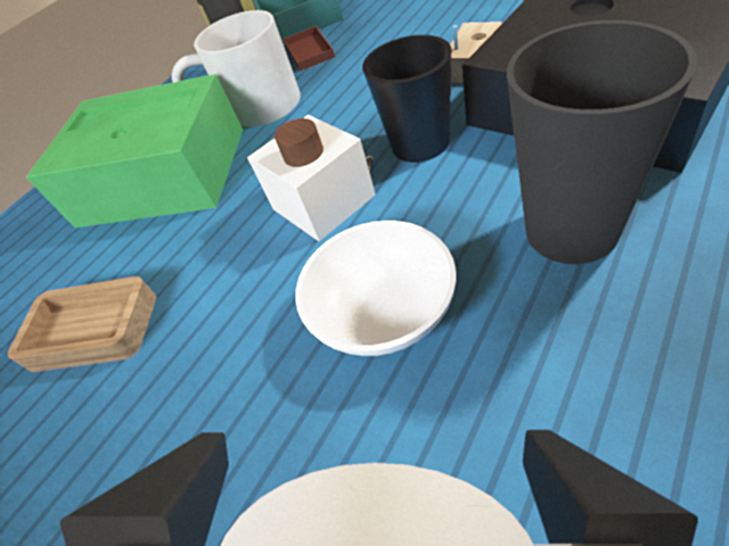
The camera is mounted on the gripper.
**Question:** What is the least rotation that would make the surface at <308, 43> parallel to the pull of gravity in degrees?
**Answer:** 89 deg.

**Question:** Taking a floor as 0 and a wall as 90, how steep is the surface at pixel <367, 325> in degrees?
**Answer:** 0 deg.

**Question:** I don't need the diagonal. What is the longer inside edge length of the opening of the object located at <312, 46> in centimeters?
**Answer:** 7 centimeters.

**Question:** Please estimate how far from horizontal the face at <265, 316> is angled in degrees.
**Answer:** 0 deg.

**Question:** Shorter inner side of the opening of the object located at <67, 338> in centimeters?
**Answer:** 5 centimeters.

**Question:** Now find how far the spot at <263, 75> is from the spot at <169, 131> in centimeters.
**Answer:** 11 centimeters.

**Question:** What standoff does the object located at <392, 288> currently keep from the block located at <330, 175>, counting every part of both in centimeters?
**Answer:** 3 centimeters.

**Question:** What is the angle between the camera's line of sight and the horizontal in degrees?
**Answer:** 49 deg.

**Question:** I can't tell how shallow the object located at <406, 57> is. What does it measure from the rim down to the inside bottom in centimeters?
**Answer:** 7 centimeters.

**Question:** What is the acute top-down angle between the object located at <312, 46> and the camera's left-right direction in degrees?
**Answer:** 71 deg.

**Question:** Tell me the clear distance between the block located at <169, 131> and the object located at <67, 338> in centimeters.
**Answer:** 9 centimeters.

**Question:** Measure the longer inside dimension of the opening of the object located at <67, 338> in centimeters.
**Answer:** 8 centimeters.

